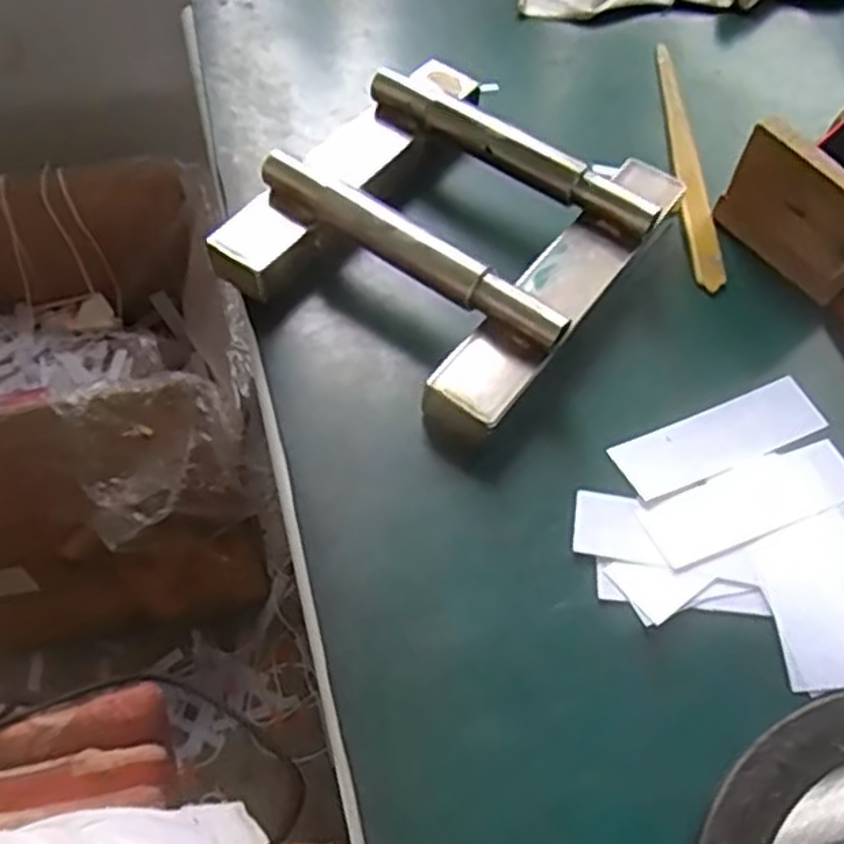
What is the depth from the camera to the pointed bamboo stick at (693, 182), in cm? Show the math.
Opposite edges: (659, 44), (713, 294)
Actual size parallel to the image plane ≈ 15.6 cm
Size in pixels = √((713 - 659)² + (294 - 44)²) = 256 px
Focal length ≈ 830 px
Distance from the camera = focal length · actual size / size in pixels = 830 · 15.6 / 256 = 50.6 cm
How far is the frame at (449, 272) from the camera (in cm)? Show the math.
Opposite edges: (271, 151), (553, 354)
Actual size parallel to the image plane ≈ 18.6 cm
Size in pixels = √((553 - 271)² + (354 - 151)²) = 347 px
Distance from the camera = focal length · actual size / size in pixels = 830 · 18.6 / 347 = 44.5 cm
